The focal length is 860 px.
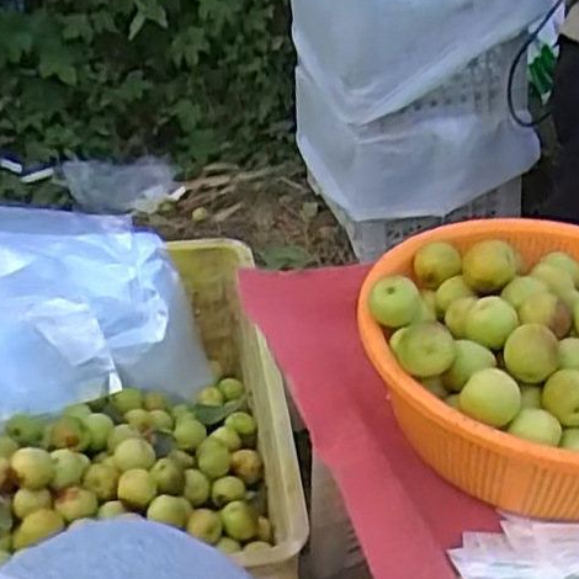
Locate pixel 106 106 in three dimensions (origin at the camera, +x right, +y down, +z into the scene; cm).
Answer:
(-41.1, -41.0, 204.9)

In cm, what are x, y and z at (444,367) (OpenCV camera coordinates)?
(9.3, 4.7, 51.2)

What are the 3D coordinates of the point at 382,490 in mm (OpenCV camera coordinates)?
(59, 129, 539)

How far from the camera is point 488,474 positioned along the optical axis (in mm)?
508

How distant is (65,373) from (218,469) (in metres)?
0.172

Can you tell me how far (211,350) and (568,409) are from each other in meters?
0.676

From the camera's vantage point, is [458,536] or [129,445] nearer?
[458,536]

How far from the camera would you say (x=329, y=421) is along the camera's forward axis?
572mm

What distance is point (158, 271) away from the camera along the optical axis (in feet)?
3.315

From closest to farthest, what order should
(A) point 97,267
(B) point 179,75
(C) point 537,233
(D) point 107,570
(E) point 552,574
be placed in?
(D) point 107,570 → (E) point 552,574 → (C) point 537,233 → (A) point 97,267 → (B) point 179,75

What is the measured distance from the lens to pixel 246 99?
7.353 feet

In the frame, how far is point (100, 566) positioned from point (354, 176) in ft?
3.797

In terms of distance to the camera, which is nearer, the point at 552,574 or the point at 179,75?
the point at 552,574

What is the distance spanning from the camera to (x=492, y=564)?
480mm

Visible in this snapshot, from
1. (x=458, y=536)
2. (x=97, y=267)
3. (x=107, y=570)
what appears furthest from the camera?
(x=97, y=267)

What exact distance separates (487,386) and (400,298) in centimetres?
8.8

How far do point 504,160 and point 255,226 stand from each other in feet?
1.636

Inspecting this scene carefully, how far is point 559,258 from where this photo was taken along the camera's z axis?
2.153ft

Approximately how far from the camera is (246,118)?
88.71 inches

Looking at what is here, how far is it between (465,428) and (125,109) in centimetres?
177.2

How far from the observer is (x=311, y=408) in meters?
0.577

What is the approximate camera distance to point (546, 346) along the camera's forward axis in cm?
50.8

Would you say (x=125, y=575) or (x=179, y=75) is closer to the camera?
(x=125, y=575)
